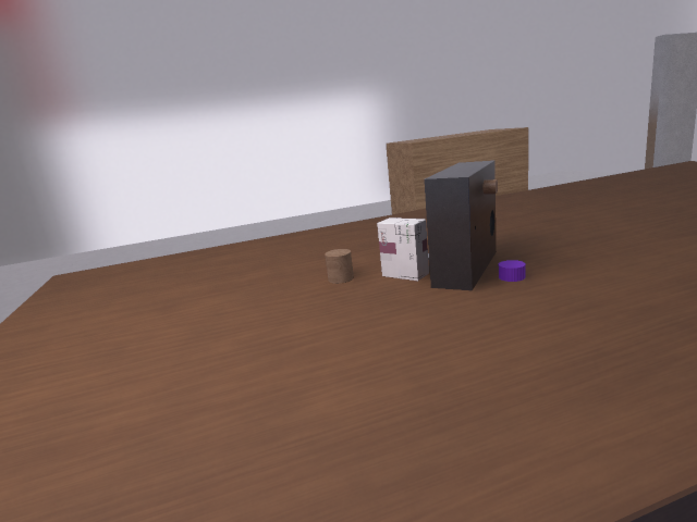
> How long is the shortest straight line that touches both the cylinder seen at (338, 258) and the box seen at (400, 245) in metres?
0.044
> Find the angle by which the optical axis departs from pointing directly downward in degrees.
73
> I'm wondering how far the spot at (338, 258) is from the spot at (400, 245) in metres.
0.093
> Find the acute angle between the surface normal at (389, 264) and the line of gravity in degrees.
90
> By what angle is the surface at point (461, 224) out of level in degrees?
90
